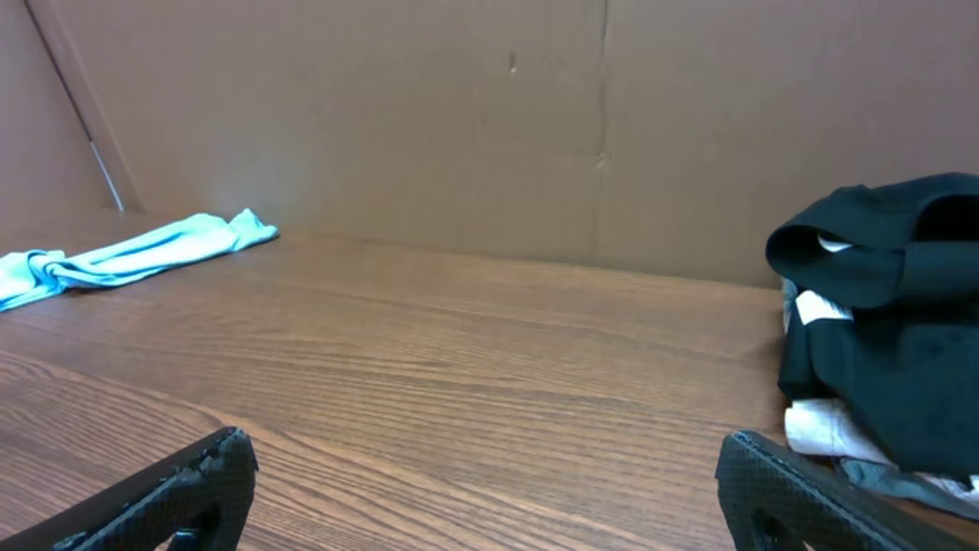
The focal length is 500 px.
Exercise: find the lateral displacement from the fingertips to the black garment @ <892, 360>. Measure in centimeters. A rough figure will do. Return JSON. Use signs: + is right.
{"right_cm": 25}
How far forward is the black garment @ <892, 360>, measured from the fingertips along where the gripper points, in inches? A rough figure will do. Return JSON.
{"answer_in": 7}
